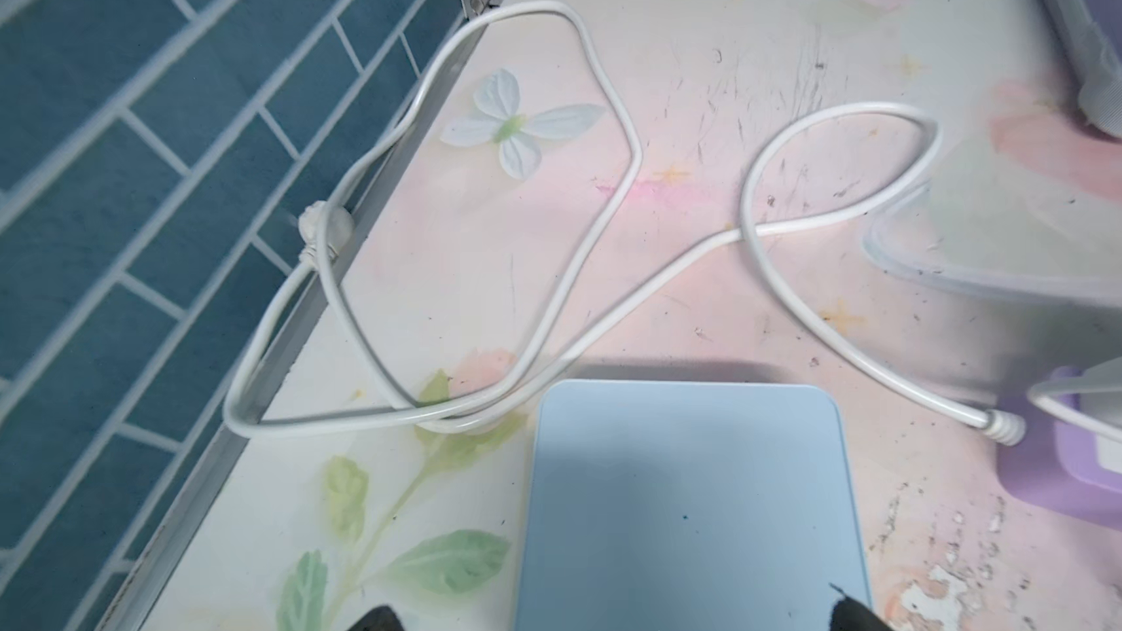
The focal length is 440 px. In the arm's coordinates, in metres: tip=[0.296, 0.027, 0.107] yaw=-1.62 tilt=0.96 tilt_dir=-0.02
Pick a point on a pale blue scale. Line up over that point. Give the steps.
Pale blue scale: pixel (686, 516)
Where the gripper would land: (620, 608)
Gap right in the picture ≈ 0.025 m
Gap up in the picture ≈ 0.028 m
Picture right, in the arm's axes = (cos(yaw), sin(yaw)) = (cos(-1.62), sin(-1.62)) = (-0.049, -0.999)
Picture up, in the arm's axes = (-sin(yaw), cos(yaw)) = (0.999, -0.049)
Move = gap right × picture right + gap up × picture up = 0.025 × (-0.049, -0.999) + 0.028 × (0.999, -0.049) = (0.027, -0.026) m
Goal = tip + move = (0.296, 0.027) + (0.027, -0.026) = (0.323, 0.001) m
Length of the move = √(0.027² + (-0.026)²) = 0.037 m
Already lined up (within 0.02 m)? 0.037 ≥ 0.02, so no
